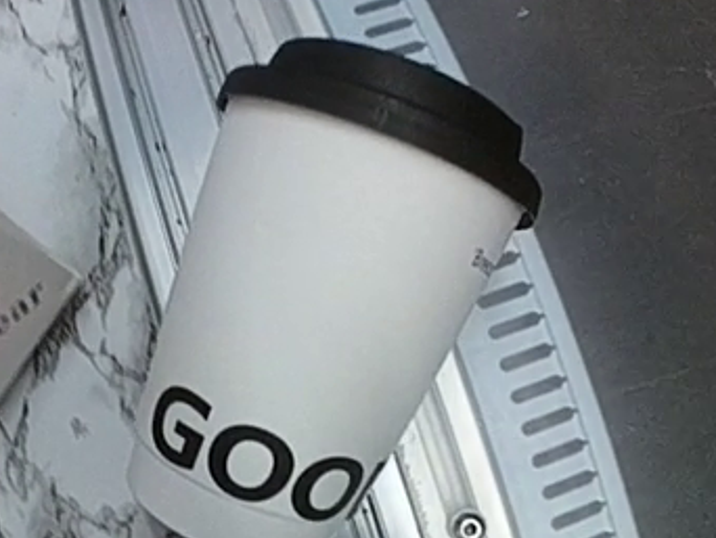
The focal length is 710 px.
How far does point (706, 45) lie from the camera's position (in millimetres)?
250

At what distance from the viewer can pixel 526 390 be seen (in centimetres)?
22.1

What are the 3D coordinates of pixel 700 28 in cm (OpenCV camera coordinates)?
(13.8, -9.6, 25.1)

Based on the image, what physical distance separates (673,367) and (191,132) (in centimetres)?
18.4

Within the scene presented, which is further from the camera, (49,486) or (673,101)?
(673,101)

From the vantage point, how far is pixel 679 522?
210 millimetres

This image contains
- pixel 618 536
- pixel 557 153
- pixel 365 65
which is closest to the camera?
pixel 365 65

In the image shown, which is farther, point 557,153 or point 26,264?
point 557,153

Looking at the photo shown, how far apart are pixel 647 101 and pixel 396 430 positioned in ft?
0.529

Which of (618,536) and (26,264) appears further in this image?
(618,536)

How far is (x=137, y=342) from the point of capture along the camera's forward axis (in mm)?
223

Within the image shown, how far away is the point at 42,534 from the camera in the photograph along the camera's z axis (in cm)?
20.9

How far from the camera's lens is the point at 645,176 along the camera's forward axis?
23.7 cm

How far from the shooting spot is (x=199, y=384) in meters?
0.153

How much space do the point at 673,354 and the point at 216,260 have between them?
0.518 feet

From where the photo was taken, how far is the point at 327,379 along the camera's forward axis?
5.87 inches

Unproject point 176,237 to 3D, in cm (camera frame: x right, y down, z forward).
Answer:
(-6.1, -1.1, 23.4)

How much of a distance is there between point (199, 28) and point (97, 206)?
78 mm

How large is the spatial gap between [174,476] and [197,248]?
0.176ft

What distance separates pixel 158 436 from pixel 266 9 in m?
0.168

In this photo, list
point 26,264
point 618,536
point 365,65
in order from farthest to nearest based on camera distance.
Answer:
point 618,536
point 26,264
point 365,65

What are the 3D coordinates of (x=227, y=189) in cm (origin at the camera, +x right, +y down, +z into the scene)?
(-2.8, -1.8, 15.2)

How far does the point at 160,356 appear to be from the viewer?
0.163m
